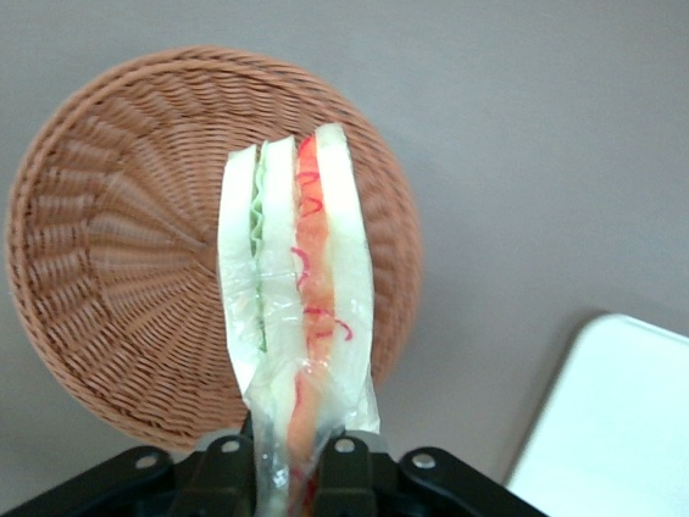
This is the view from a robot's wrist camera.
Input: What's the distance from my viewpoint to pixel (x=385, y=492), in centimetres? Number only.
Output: 10.7
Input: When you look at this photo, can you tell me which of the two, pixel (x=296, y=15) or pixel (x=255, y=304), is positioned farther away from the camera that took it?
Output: pixel (x=296, y=15)
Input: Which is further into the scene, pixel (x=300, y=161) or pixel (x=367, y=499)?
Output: pixel (x=300, y=161)
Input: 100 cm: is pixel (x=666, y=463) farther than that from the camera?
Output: no
